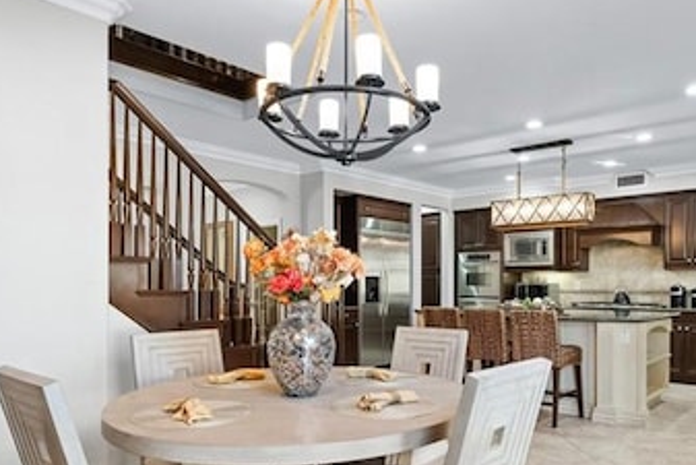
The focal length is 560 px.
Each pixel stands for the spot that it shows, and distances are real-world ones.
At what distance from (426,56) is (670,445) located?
323 centimetres

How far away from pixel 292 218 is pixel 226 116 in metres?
2.15

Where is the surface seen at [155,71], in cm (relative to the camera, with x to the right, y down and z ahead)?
(-125, -104, 391)

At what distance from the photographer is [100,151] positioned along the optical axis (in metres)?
3.09

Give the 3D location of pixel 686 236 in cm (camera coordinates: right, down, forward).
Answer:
(401, 6, 641)

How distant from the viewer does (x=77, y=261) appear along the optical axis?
9.68ft

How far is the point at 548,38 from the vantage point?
10.8 feet

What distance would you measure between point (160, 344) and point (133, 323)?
1.91 ft

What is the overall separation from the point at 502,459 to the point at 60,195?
8.04ft

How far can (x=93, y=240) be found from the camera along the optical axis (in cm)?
302

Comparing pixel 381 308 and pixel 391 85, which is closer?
pixel 391 85

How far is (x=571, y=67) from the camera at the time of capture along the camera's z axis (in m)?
3.69

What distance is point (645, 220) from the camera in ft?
22.1

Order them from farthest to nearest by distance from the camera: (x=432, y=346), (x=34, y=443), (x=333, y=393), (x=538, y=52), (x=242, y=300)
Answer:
(x=242, y=300), (x=538, y=52), (x=432, y=346), (x=333, y=393), (x=34, y=443)

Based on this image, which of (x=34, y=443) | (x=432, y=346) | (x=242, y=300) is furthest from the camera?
(x=242, y=300)

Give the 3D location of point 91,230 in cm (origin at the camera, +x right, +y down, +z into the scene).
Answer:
(-131, 0, 302)

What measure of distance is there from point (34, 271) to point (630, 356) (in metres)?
4.37

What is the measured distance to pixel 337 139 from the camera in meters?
2.52

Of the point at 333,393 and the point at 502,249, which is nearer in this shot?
the point at 333,393

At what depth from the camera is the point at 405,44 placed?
134 inches

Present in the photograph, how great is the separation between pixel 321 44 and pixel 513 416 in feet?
4.89

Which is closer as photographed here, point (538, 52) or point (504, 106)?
point (538, 52)

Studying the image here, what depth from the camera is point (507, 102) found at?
439 cm
